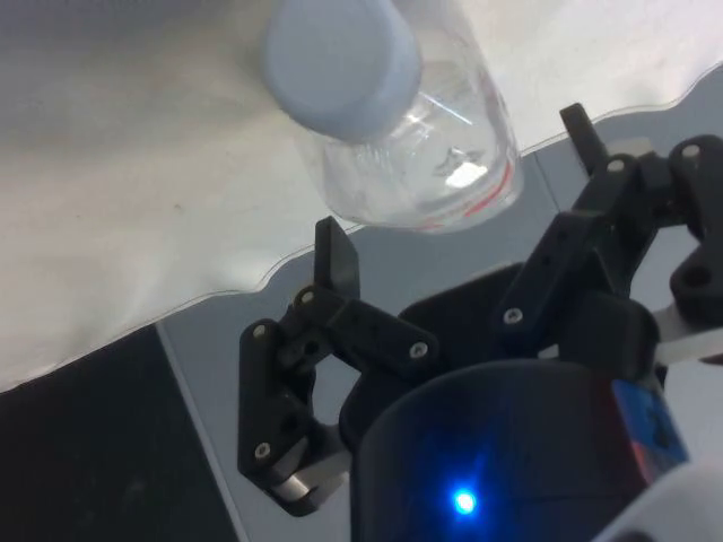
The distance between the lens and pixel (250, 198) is 372 mm.
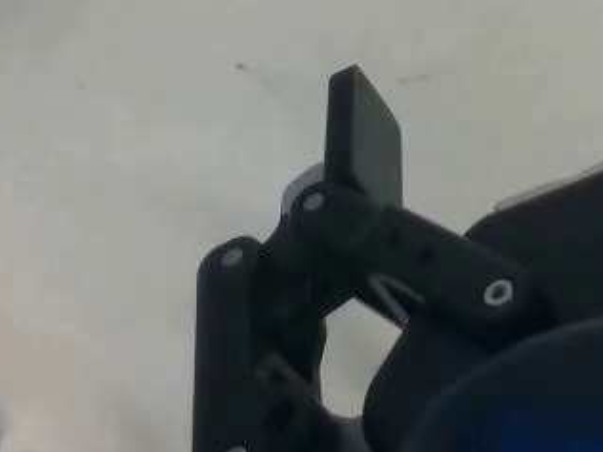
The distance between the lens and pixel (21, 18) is 356 mm.
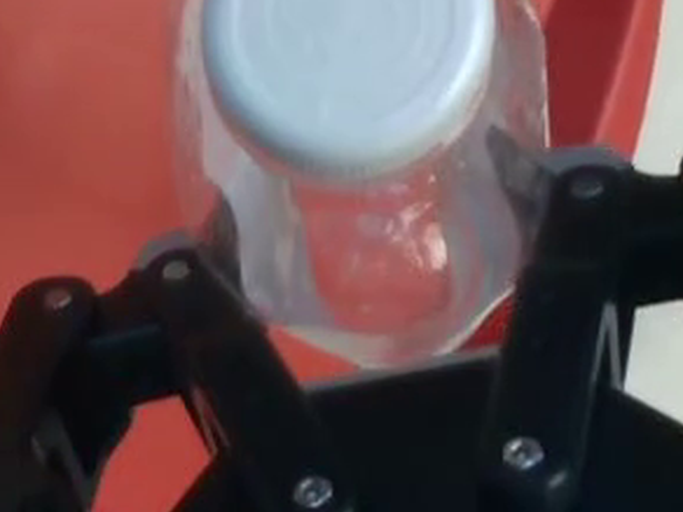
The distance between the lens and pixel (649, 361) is 547 mm.
